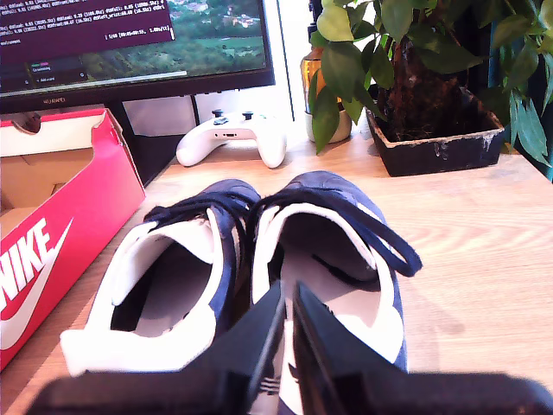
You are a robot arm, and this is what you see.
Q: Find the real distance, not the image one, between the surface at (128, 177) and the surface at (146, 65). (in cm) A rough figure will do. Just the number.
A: 13
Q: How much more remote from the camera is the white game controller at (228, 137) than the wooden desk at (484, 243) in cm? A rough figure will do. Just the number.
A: 21
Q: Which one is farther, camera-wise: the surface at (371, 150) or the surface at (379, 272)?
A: surface at (371, 150)
